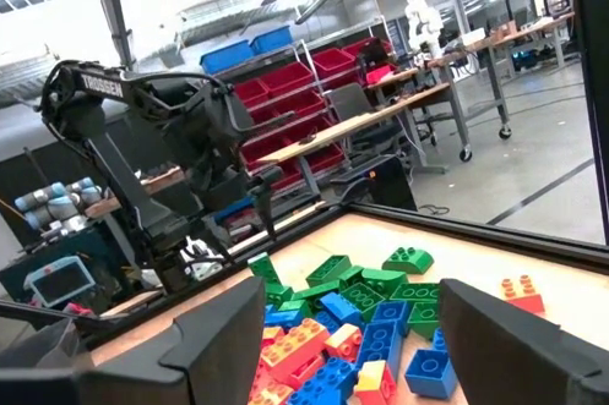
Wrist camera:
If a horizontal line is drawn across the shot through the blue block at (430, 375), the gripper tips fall above it.
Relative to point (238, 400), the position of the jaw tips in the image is higher.
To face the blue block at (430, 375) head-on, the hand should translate 3 inches right and 6 inches down.
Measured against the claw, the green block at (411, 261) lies right.
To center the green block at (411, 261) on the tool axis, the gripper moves 4 inches right and 6 inches down.
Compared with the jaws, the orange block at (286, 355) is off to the left.
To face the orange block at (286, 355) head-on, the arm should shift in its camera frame down.
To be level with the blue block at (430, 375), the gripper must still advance 6 inches.
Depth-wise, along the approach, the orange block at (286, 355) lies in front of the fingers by 8 inches.
